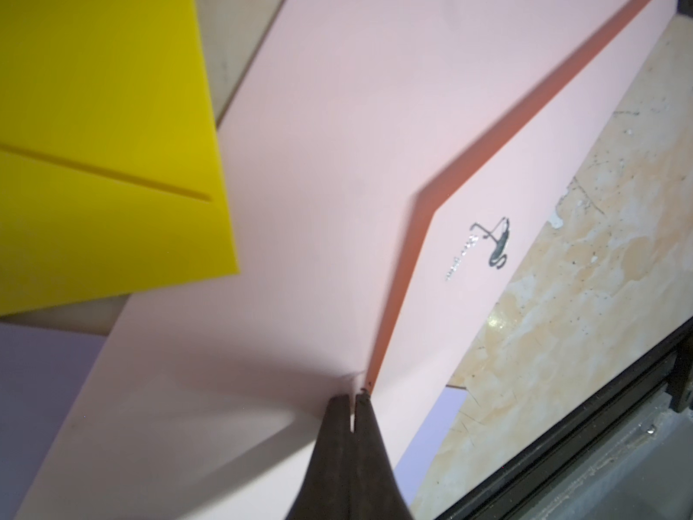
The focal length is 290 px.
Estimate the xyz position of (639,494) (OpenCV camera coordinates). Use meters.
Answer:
(0.297, 0.223, 0.305)

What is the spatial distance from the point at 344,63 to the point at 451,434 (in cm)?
14.5

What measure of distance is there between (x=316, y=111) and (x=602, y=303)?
0.181 metres

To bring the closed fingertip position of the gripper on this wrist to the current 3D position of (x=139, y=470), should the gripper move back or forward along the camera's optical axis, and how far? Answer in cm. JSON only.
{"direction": "back", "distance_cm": 2.0}

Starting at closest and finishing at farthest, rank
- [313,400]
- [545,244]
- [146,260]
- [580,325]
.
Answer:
[146,260], [313,400], [545,244], [580,325]

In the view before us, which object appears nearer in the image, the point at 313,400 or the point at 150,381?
the point at 150,381

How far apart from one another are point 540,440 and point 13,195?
0.245m

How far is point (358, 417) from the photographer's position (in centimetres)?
8.3

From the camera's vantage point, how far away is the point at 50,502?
0.071 meters

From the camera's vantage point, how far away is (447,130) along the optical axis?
7.9cm

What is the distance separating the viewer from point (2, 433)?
0.206 feet

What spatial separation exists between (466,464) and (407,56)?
17.1 cm

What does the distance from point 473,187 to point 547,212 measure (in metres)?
0.046

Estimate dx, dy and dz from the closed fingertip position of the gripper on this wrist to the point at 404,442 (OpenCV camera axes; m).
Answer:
(0.024, 0.023, 0.025)

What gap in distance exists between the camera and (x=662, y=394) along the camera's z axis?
0.239 m

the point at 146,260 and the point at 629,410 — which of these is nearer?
the point at 146,260

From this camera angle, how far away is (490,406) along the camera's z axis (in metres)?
0.143

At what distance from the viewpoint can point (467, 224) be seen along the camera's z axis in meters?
0.095

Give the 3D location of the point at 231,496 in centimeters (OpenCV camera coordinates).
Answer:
(-3.6, 6.8, 9.3)

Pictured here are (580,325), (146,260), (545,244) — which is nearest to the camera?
(146,260)

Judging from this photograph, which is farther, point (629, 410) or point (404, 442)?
point (629, 410)

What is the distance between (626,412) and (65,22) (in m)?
0.349

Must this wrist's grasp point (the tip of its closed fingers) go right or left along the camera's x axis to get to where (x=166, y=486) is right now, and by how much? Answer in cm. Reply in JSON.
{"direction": "left", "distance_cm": 4.9}

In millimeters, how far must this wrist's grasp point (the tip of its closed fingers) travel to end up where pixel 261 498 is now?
38

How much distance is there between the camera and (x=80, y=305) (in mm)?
60

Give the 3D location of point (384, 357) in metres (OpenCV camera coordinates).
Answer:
(0.013, 0.031, 0.100)

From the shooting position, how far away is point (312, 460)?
0.070m
